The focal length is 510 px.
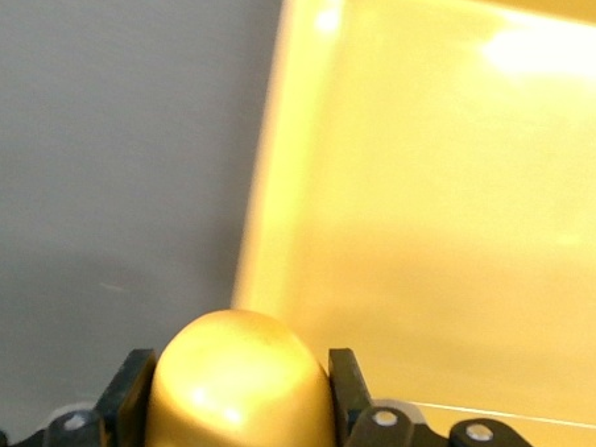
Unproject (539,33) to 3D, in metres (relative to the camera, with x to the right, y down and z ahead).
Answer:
(0.119, -0.094, 0.252)

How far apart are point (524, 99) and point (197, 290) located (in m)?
0.20

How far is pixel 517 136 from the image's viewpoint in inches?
10.39

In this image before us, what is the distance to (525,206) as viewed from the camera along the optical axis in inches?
10.72

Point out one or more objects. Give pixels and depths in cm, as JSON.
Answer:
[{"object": "potato", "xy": [235, 402], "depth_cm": 12.9}]

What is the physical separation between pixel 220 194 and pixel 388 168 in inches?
3.43

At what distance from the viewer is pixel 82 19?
24.0 cm

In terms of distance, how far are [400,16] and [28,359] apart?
0.882 feet

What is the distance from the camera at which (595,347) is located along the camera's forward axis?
0.30 m

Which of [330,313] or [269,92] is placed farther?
[330,313]

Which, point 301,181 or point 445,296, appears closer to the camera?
point 301,181

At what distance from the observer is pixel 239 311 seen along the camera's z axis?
6.15 inches

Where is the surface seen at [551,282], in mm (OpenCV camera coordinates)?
(138, 32, 284)

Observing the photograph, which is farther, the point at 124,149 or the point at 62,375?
the point at 62,375

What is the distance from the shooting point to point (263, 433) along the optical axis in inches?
5.03

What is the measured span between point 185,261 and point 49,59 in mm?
122

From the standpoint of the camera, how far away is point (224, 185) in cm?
26.4

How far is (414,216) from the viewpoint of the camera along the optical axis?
26.8cm
